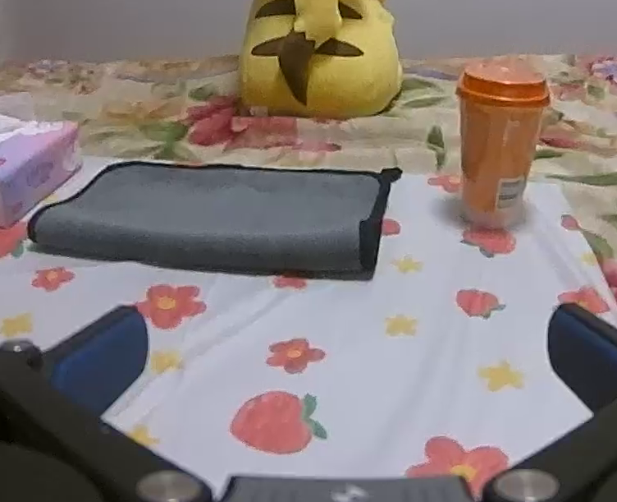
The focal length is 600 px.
1. What's the depth of the spot at <272, 84> in this frame?
1. 0.51 m
2. 0.81 m
3. 1.30 m
4. 0.32 m
2
2. What's the depth of the spot at <516, 261> in this frame?
1. 0.48 m
2. 0.33 m
1
3. What's the depth of the spot at <343, 209> in this frame?
1. 0.25 m
2. 2.44 m
3. 1.14 m
4. 0.54 m
4
4. What's the depth of the spot at <498, 316> in this frame?
1. 0.19 m
2. 0.41 m
2
5. What's the depth of the spot at <430, 0> in this frame?
1. 2.57 m
2. 1.69 m
2
6. What's the depth of the spot at <6, 82> in this frame?
1. 1.50 m
2. 0.66 m
3. 0.44 m
4. 0.99 m
4
7. Tell me how far into the scene the spot at <271, 118> sits, measured from the camera.
1. 0.46 m
2. 0.82 m
3. 0.26 m
4. 0.15 m
2
